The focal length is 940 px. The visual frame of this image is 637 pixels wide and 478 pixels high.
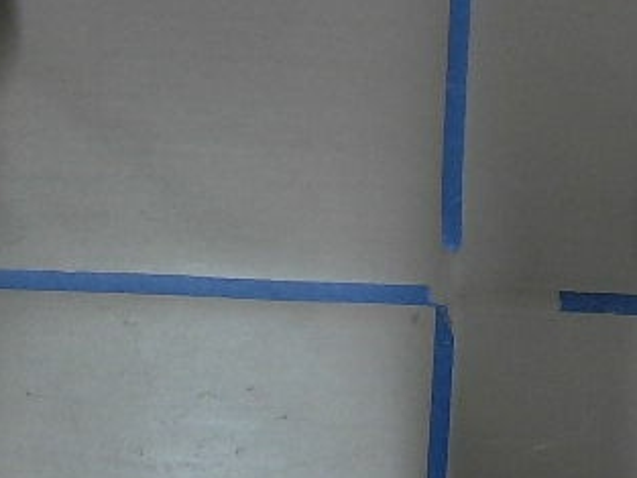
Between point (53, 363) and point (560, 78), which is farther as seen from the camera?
point (53, 363)

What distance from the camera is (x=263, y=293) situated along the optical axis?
46.8 cm

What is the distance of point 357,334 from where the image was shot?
0.465m

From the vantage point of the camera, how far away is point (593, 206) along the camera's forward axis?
1.480 feet

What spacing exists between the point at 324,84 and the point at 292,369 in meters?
0.140

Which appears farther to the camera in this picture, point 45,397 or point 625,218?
point 45,397

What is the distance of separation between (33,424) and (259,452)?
0.115m

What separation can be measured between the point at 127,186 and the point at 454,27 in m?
0.176

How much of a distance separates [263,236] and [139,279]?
65 mm

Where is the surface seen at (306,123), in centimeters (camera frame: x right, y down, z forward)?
(-0.6, -5.6, 46.2)

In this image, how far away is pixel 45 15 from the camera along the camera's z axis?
472 millimetres

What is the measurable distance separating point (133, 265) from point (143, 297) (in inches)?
0.66

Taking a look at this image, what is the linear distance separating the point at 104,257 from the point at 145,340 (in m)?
0.046

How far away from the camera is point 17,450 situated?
483mm

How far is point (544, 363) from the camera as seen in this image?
45.7 cm

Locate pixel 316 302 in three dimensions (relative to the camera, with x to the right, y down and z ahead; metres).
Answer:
(-0.001, 0.031, 0.466)

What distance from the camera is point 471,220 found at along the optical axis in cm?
45.7

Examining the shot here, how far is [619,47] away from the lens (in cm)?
44.7

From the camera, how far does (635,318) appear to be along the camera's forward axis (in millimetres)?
451

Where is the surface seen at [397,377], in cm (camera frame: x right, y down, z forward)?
(3.9, 6.9, 46.4)
